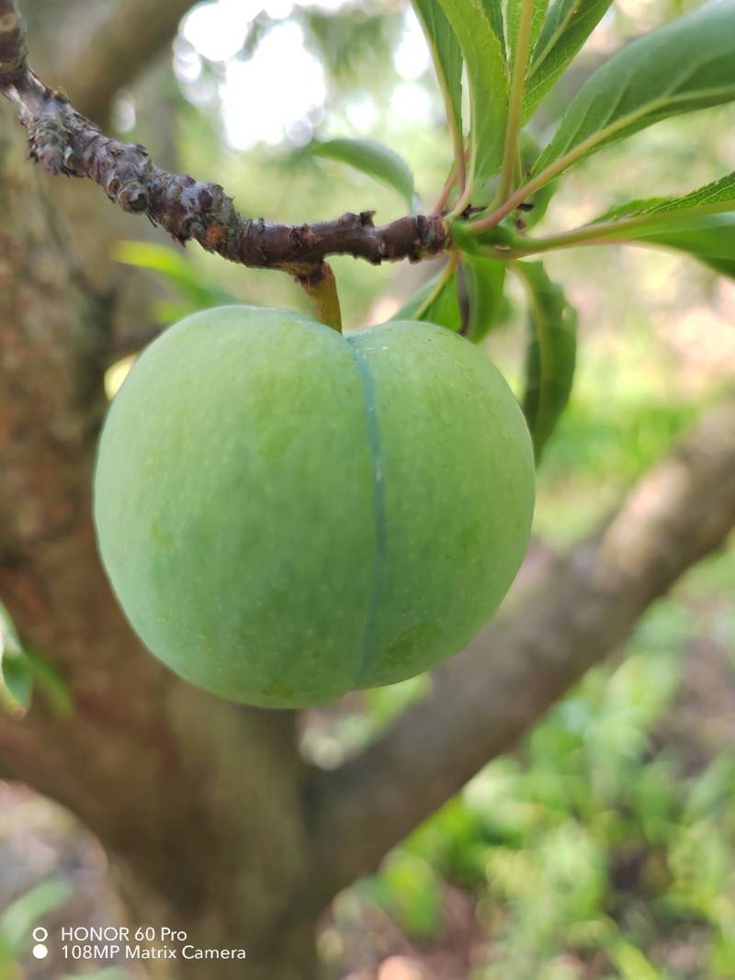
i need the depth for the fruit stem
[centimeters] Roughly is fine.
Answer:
13
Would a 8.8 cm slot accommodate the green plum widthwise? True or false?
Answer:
True
